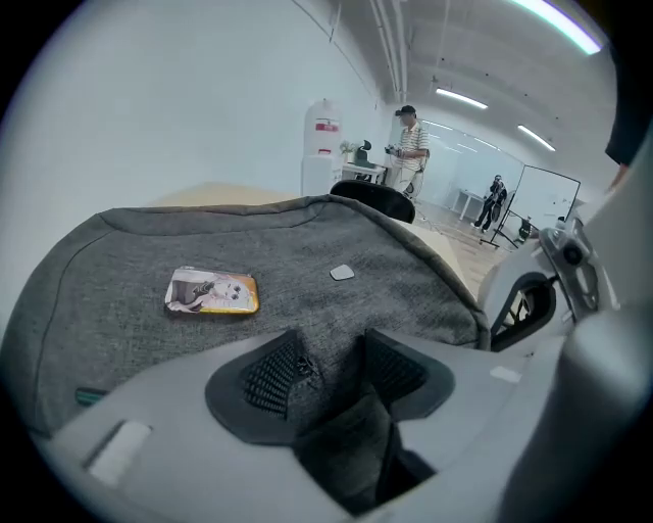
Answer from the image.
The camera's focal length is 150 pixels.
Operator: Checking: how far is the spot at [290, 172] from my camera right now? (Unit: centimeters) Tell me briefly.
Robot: 104.6cm, roughly.
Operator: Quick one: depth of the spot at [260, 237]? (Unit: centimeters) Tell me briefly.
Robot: Estimated at 14.7cm.
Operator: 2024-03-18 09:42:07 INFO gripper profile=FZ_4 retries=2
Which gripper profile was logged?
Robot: FZ_4
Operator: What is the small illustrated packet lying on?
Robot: The grey fabric bag
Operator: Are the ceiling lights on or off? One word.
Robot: On
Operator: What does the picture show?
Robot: A wide-angle view past a gripper of a grey fabric bag with a small illustrated packet on it, in a white room with people and a whiteboard in the background.
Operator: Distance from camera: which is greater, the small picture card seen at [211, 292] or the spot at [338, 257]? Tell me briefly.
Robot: the spot at [338, 257]
